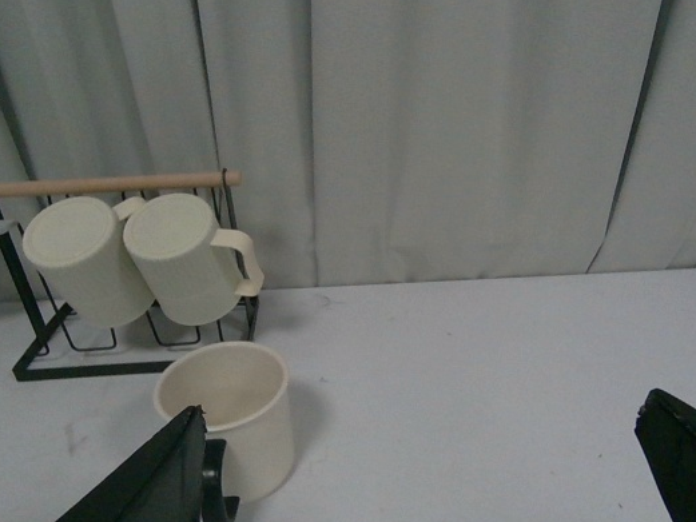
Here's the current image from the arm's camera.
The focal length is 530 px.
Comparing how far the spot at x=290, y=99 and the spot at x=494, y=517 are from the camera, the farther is the spot at x=290, y=99.
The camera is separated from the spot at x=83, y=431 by 44.8cm.
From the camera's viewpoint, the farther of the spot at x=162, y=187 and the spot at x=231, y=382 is the spot at x=162, y=187.
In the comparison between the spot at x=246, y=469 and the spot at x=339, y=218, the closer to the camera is the spot at x=246, y=469.
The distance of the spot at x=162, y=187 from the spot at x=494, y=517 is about 39.5cm.
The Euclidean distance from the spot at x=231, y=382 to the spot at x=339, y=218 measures 23.3cm.
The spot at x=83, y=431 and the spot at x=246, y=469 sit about 18.0cm from each other.
